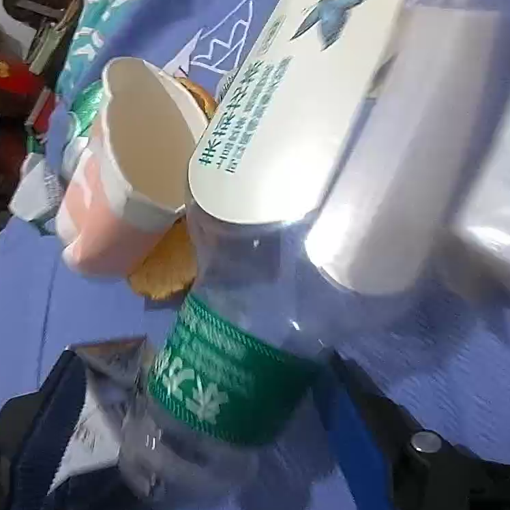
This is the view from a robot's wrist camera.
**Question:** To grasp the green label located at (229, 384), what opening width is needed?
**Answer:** My estimate is 3.8 centimeters.

